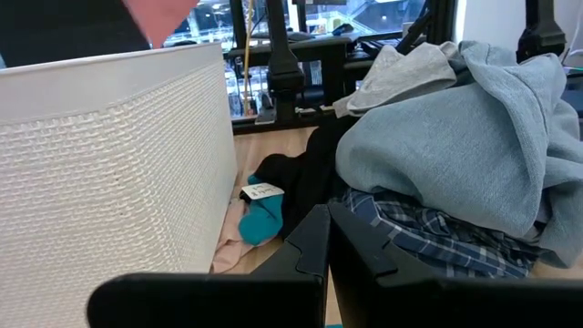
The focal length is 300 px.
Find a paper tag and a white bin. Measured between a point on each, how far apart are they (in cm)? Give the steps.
Paper tag: at (261, 190), depth ≈ 41.7 cm
White bin: at (118, 164), depth ≈ 18.6 cm
Offset in the image plane ≈ 7.4 cm
Depth offset = 41.7 − 18.6 = 23.1 cm
Total distance = √(offset in the image plane² + depth offset²) = √(7.4² + 23.1²) = 24.3 cm
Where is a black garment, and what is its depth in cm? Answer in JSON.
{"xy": [302, 174], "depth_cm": 40.9}
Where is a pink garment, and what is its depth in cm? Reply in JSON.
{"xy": [233, 247], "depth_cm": 35.4}
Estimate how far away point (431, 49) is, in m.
0.354
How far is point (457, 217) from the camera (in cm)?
26.2
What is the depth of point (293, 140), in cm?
69.8
